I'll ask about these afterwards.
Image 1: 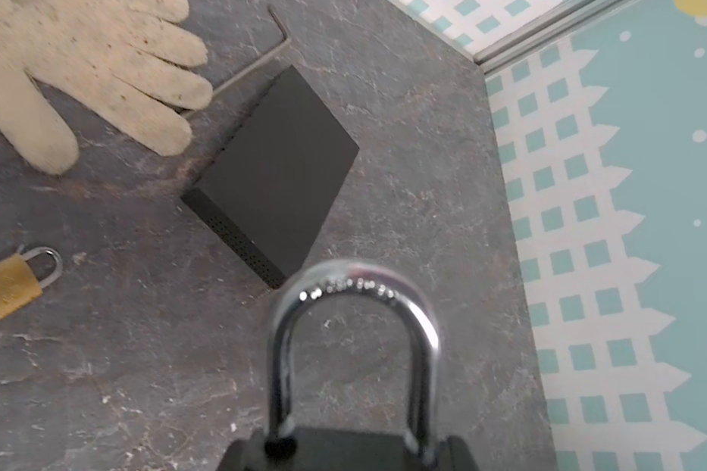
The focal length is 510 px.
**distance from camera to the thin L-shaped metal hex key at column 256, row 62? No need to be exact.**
45 centimeters.

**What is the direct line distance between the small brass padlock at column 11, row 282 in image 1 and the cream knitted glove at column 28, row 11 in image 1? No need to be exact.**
16 centimeters.

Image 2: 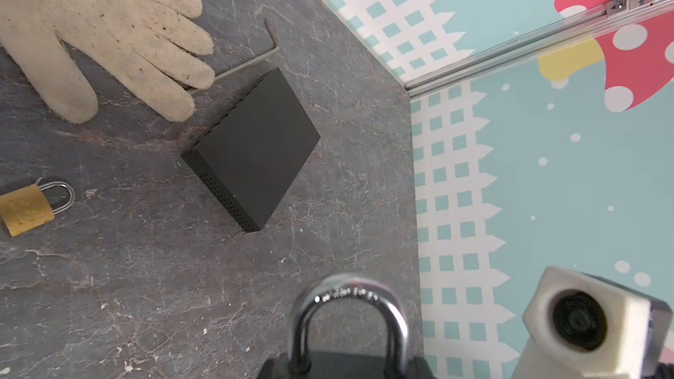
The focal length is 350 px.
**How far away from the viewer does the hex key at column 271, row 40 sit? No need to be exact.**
45 centimeters.

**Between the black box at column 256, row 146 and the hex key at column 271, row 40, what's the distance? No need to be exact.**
16 centimeters.

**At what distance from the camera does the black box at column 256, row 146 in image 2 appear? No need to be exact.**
37 centimeters.

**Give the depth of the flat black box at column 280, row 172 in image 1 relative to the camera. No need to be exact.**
41 centimeters.

